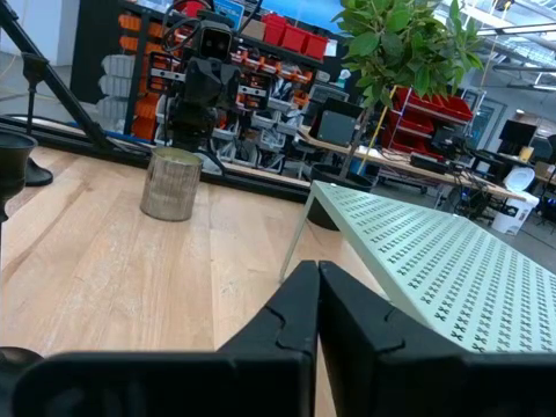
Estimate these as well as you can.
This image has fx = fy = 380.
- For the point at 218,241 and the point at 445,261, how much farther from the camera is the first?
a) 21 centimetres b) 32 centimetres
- a) 21 centimetres
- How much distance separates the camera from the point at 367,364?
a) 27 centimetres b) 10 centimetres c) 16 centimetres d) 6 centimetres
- d) 6 centimetres
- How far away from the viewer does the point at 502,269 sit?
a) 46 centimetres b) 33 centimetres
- b) 33 centimetres
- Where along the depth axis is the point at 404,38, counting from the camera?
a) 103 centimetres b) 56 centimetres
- b) 56 centimetres
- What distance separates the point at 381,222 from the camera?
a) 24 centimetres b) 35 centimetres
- b) 35 centimetres
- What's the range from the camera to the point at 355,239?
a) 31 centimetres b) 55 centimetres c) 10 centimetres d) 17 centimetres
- a) 31 centimetres
